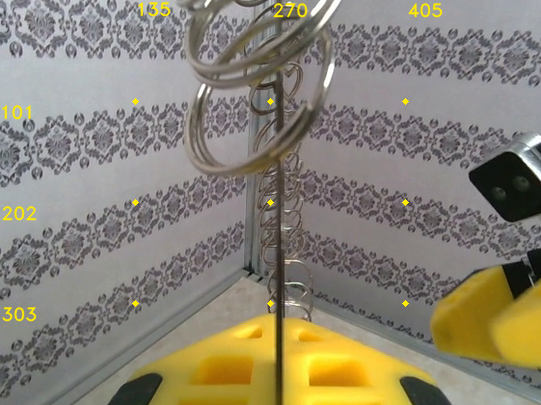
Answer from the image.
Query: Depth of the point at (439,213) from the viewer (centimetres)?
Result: 64.5 cm
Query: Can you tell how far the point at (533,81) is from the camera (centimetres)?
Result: 51.8 cm
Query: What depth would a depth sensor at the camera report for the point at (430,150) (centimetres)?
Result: 62.3 cm
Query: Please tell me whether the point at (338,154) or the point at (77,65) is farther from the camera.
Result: The point at (338,154)
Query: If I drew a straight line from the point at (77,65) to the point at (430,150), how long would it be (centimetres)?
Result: 53.2 cm
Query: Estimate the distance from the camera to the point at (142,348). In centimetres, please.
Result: 61.8 cm
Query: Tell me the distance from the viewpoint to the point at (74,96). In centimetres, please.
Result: 46.1 cm
